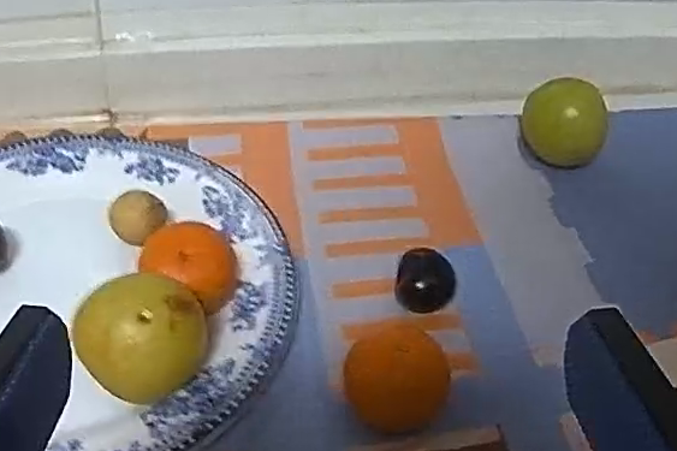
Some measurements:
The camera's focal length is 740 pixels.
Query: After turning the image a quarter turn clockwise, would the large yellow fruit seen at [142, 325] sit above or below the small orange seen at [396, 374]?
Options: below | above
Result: above
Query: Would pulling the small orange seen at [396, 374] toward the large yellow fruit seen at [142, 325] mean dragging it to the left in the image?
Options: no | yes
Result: yes
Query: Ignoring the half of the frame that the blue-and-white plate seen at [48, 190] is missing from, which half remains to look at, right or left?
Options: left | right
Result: left
